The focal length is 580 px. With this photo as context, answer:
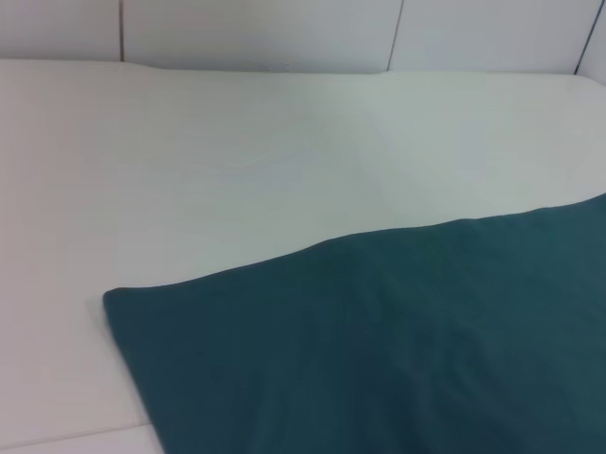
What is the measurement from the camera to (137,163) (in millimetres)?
529

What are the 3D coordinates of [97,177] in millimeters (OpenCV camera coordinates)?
(-175, -42, 499)

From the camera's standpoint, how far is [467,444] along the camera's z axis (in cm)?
31.7

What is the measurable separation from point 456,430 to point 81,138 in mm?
424

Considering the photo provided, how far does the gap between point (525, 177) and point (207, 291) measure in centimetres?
37.0

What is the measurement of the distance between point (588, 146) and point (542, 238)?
25.3 cm

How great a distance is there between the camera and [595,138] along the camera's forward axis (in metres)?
0.72

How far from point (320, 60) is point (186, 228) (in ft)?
1.44

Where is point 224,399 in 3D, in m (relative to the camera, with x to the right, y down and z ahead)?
(-0.043, 0.095, 0.320)

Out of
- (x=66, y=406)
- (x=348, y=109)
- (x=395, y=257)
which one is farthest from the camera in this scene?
(x=348, y=109)

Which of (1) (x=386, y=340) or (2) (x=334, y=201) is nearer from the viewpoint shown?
(1) (x=386, y=340)

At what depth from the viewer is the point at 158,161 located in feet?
1.76

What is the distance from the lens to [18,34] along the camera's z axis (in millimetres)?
692

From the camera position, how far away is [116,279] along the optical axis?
1.292 feet

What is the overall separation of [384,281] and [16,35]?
545 mm

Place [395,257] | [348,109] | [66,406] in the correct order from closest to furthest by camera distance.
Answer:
[66,406]
[395,257]
[348,109]

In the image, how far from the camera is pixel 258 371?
0.34 metres

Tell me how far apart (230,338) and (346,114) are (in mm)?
400

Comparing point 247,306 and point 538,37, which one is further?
point 538,37

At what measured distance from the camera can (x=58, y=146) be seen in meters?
0.54

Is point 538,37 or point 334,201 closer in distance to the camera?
point 334,201

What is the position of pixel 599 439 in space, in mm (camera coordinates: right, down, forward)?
(166, 119, 332)

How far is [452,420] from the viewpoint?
0.33 meters
